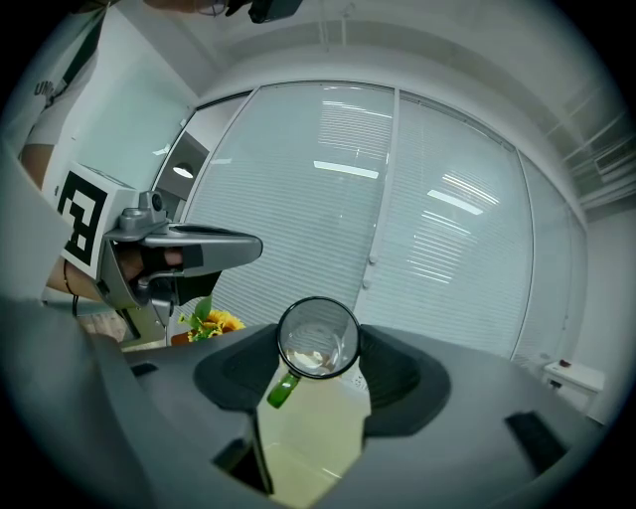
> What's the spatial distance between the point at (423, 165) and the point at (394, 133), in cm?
22.0 centimeters
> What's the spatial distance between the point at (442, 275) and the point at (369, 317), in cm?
35.2 centimeters
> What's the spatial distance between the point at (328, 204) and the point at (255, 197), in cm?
34.6 centimeters
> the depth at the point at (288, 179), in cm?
64.2 centimeters
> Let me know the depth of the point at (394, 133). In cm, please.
58.7 centimeters
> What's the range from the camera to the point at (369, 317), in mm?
527 millimeters
